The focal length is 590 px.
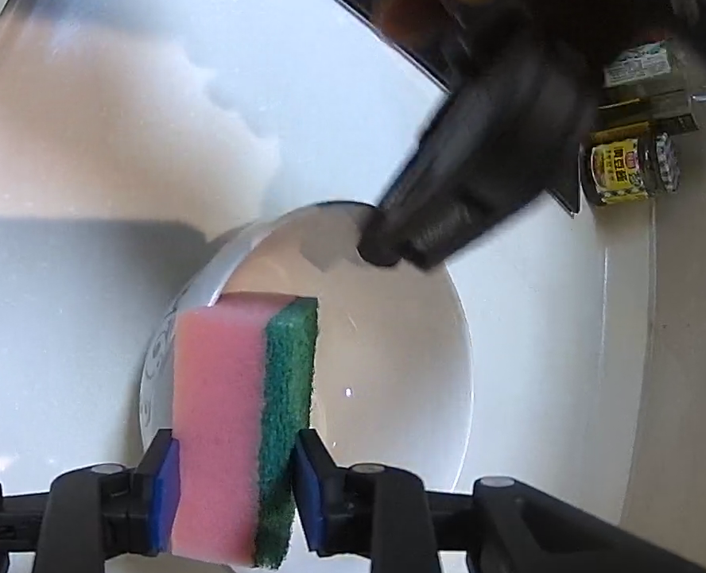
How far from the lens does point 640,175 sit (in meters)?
0.550

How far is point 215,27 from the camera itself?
0.932 ft

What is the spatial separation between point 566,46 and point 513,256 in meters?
0.374

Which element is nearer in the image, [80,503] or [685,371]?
[80,503]

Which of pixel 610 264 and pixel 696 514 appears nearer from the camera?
pixel 696 514

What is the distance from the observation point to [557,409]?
0.522m

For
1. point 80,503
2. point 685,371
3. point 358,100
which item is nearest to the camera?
point 80,503

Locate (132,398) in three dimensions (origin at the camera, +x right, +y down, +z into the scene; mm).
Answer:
(-95, 49, 243)

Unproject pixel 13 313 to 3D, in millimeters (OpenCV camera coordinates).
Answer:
(-134, 11, 208)

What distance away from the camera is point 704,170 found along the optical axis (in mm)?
572

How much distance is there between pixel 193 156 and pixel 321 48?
4.68 inches

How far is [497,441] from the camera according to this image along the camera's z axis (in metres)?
0.445

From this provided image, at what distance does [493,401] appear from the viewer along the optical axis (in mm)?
441

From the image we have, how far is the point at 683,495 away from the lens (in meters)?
0.485

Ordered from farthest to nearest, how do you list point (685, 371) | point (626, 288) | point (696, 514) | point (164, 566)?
1. point (626, 288)
2. point (685, 371)
3. point (696, 514)
4. point (164, 566)

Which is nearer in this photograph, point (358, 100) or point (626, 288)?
point (358, 100)

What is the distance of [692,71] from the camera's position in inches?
20.62

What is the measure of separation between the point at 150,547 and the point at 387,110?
33.0 centimetres

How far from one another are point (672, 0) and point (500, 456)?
1.336 feet

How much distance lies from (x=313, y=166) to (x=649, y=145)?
0.403 m

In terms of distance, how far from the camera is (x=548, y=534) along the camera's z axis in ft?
0.249

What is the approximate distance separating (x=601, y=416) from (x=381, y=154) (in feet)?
1.255

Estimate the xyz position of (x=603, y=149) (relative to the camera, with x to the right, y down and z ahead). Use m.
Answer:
(0.271, -0.143, 0.579)
